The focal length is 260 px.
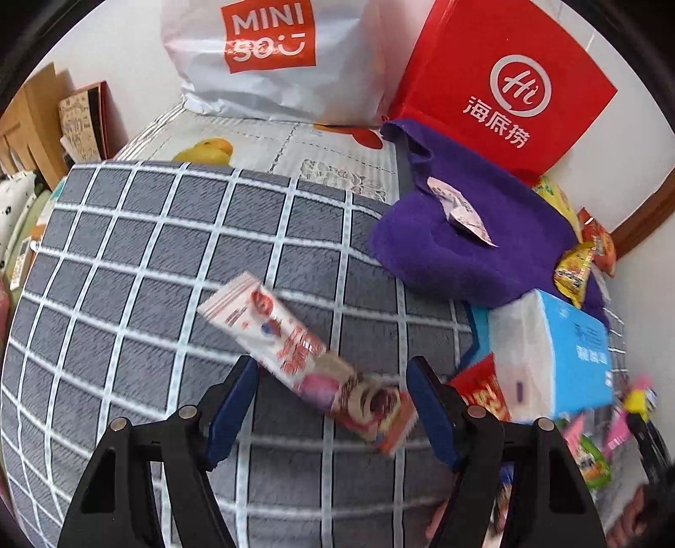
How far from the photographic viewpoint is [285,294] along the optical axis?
0.475 ft

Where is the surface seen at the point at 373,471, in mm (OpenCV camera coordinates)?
(22, 96, 114)

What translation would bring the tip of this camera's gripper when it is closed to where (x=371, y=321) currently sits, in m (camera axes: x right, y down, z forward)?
(0.024, -0.017, 0.022)

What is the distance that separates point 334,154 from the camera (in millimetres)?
224

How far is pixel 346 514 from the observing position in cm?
9.9

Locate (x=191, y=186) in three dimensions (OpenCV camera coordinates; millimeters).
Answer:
(-99, -74, 151)

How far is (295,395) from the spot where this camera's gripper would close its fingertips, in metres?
0.026

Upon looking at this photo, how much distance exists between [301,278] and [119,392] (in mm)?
127

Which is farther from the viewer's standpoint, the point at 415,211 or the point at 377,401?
the point at 415,211

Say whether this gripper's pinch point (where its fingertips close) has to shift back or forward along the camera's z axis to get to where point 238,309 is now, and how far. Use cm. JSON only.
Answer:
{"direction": "back", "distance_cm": 2.2}

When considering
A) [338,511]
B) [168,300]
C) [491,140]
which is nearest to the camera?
[338,511]

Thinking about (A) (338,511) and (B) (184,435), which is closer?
(B) (184,435)

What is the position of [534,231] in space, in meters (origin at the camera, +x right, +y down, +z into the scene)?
(0.279, -0.085, 0.271)

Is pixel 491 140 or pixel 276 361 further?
pixel 491 140

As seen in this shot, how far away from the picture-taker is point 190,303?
0.129 meters

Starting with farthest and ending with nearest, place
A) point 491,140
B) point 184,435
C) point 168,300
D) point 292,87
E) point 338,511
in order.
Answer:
1. point 491,140
2. point 292,87
3. point 168,300
4. point 338,511
5. point 184,435

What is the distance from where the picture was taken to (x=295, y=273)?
15.1 cm

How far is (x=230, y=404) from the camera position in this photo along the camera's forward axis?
80 mm

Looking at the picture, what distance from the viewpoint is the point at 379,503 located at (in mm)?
105

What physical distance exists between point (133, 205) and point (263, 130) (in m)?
0.150

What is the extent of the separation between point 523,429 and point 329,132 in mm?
292

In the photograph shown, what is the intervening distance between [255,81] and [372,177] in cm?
15.8

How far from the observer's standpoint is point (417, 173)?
211 mm

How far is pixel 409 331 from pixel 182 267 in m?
0.144

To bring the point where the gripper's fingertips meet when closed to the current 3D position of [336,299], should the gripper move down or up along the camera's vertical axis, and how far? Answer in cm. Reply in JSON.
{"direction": "up", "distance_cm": 3.1}

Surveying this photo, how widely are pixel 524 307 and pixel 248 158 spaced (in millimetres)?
247

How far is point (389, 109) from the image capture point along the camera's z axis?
27.7 cm
